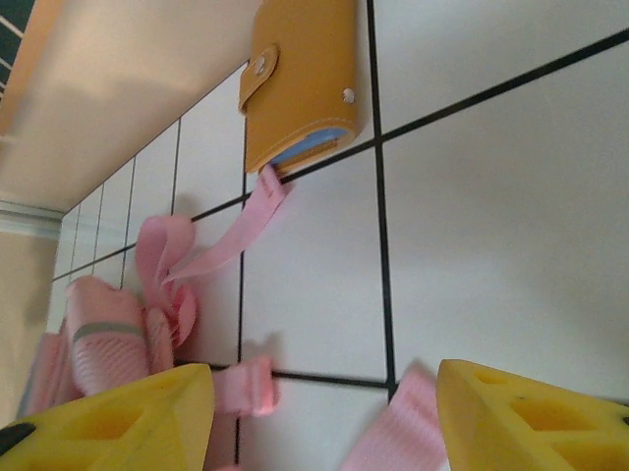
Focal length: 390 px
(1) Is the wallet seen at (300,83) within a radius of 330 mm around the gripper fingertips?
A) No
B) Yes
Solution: B) Yes
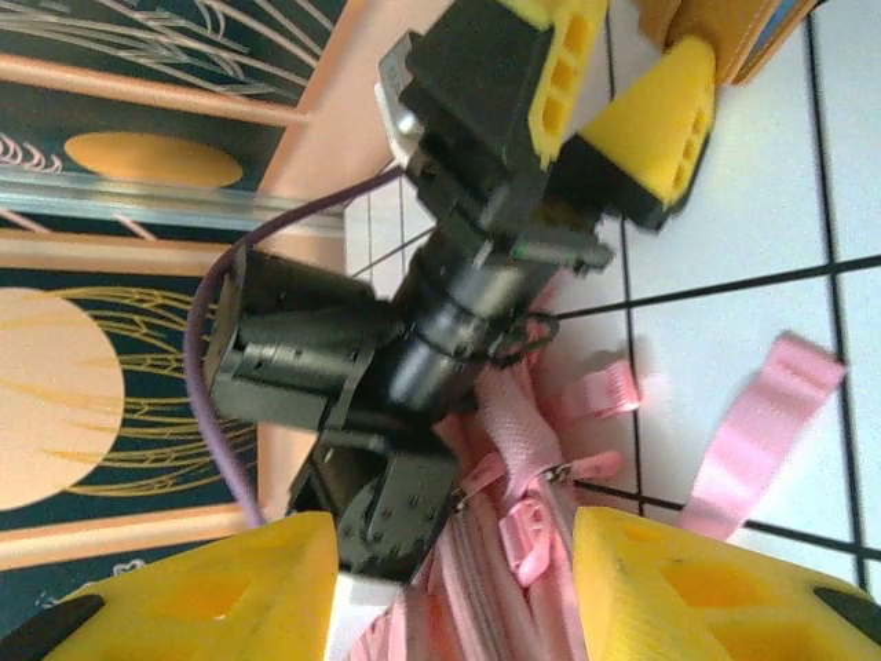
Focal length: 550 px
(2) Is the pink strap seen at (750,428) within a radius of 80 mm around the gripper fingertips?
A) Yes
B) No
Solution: B) No
